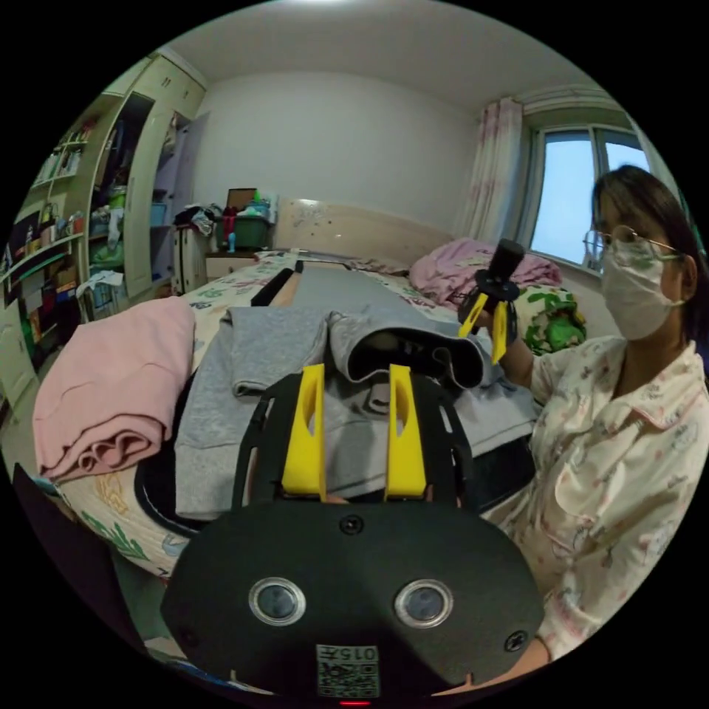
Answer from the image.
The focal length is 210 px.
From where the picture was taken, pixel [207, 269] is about 1.89 m away.
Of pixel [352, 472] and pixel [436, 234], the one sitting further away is pixel [436, 234].
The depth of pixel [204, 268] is 2.19 m.
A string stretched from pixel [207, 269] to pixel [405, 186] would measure 2.82 m.
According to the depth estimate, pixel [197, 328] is 0.49 m from the camera.
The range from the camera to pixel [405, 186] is 2.28 m.
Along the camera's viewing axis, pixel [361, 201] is 2.39 m out.
